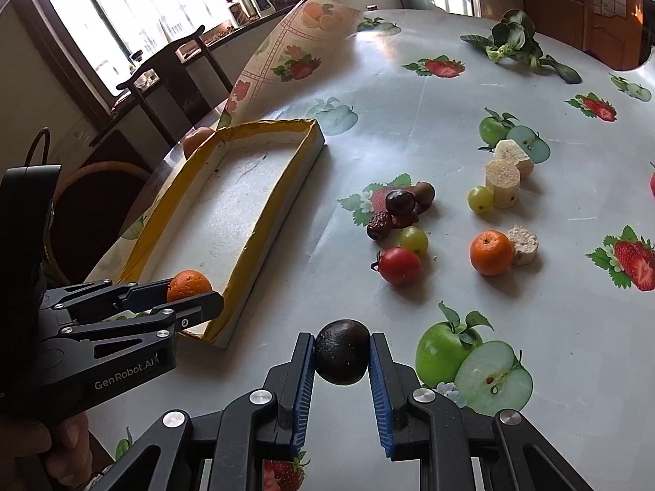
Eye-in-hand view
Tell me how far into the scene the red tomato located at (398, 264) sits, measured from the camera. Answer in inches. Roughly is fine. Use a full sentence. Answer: Measured from the camera, the red tomato located at (398, 264) is 9 inches away.
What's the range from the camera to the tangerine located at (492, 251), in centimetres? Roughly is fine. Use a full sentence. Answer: The distance from the camera to the tangerine located at (492, 251) is 19 centimetres.
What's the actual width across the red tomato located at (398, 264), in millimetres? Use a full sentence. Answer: To fit around the red tomato located at (398, 264), the fingers should spread 33 millimetres.
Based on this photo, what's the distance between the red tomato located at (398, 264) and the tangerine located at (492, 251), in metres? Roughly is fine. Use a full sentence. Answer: The vector from the red tomato located at (398, 264) to the tangerine located at (492, 251) has a length of 0.07 metres.
